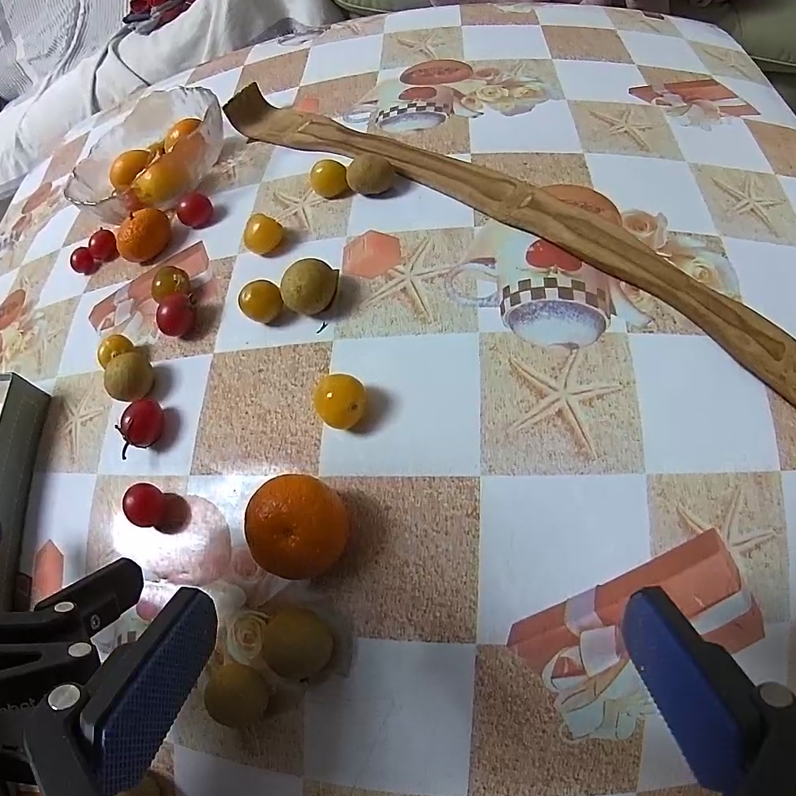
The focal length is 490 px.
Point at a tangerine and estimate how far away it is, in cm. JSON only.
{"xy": [295, 519], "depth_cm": 16.2}
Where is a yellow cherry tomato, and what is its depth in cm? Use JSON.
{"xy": [339, 397], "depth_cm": 18.7}
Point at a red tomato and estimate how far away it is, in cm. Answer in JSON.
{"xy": [142, 501], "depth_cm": 19.0}
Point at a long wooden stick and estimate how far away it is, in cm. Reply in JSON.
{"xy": [756, 343], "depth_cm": 17.3}
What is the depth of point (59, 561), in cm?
20.9
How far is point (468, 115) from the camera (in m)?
0.253
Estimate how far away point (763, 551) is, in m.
0.158
